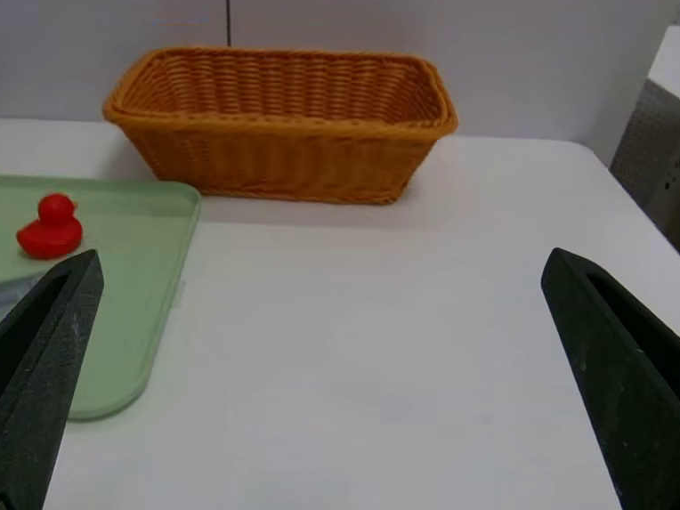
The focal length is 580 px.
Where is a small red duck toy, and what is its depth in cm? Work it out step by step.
Position in the image: (50, 237)
Edge pixels: (34, 257), (74, 203)
Span in pixels = sqrt((74 - 34)^2 + (257 - 203)^2) = 67 px
Actual span ≈ 5.1 cm
Distance from the camera = focal length * actual span / span in pixels = 580 * 5.1 / 67 = 44.1 cm
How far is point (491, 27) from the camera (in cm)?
57.2
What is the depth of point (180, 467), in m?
0.309
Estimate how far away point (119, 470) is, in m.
0.307
